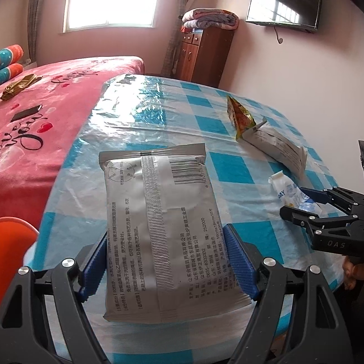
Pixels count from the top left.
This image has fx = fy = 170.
Guess how far the grey packet near (160, 232) is from the lens. Use centimetres. Format: JSON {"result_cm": 9.9}
i need the depth for the spot at (100, 56)
Use centimetres. Format: JSON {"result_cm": 184.3}
distance camera the spot at (145, 239)
Use centimetres. Format: JSON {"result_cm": 9.6}
What's the camera depth reading for the spot at (146, 202) in centimetres? Format: JSON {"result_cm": 10.9}
Along the viewing direction, how far away is the spot at (158, 100) in centimetres? Format: JSON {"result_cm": 32.0}
I need the actual distance from the spot at (158, 100) to the grey packet near (160, 232), not the on-screen one. Use centimetres. Format: JSON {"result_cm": 29.8}
How far is the spot at (128, 55) located from the spot at (145, 239) in centimetres? Format: JSON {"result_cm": 277.6}
